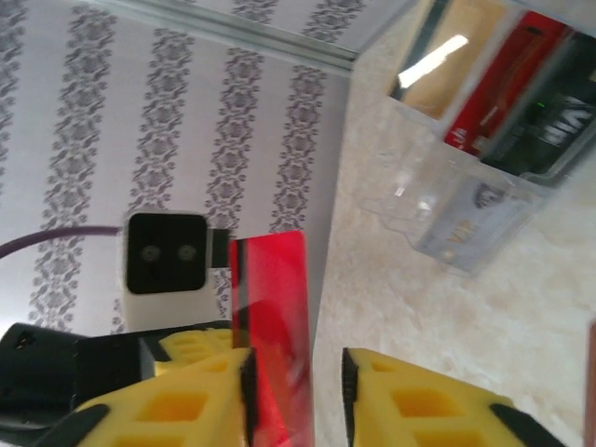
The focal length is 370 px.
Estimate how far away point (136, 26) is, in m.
0.657
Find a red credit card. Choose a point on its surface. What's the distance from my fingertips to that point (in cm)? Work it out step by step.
Where the fingertips would meet: pixel (300, 365), depth ≈ 9.3 cm
Red credit card: pixel (536, 36), depth ≈ 22.8 cm
Ahead = object depth - fingertip depth = 22.8 - 9.3 = 13.5 cm
Right of the fingertips ≈ 15.0 cm
Down from the fingertips ≈ -15.5 cm
Straight-line distance = sqrt(ahead^2 + right^2 + down^2) = sqrt(13.5^2 + 15.0^2 + (-15.5)^2) = 25.4 cm
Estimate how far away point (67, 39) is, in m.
0.630
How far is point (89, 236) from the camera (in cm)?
65.0
